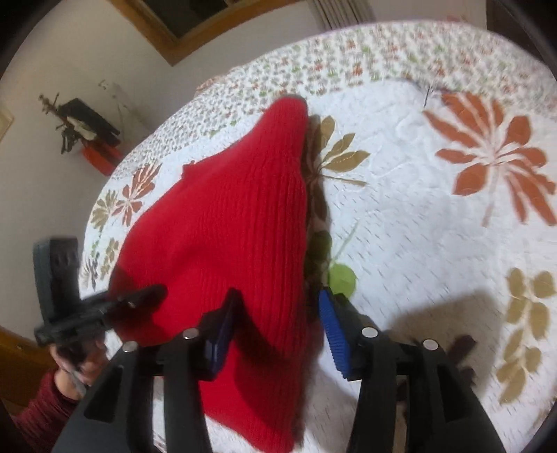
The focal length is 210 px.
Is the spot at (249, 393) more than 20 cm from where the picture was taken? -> No.
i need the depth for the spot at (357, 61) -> The spot at (357, 61) sits about 17.3 cm away.
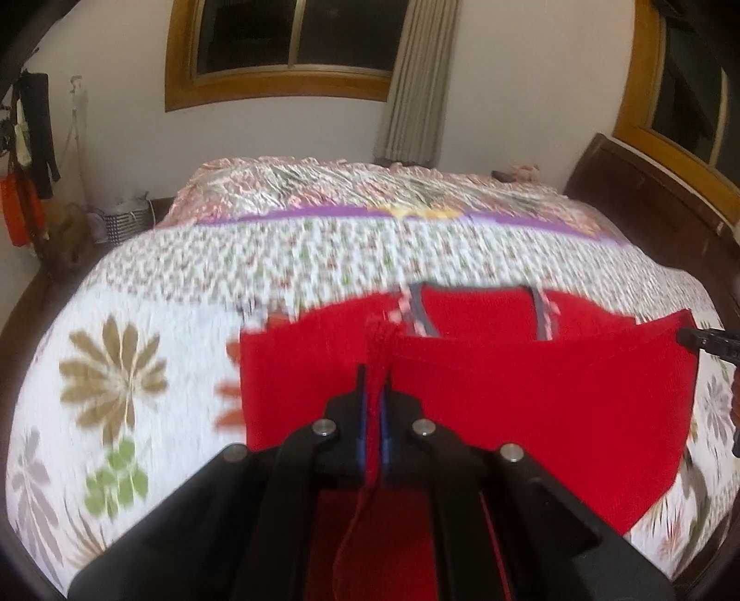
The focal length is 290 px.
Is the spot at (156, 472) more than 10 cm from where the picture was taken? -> Yes.
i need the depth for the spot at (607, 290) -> The spot at (607, 290) sits about 35.6 cm away.
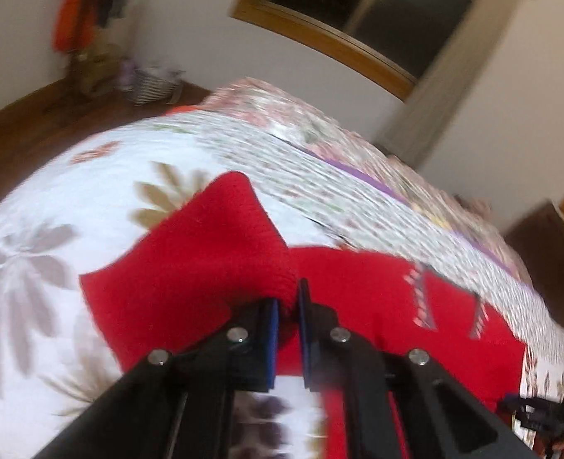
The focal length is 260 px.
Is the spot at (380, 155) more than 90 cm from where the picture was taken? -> Yes.
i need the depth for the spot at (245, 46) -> The spot at (245, 46) sits about 151.7 cm away.
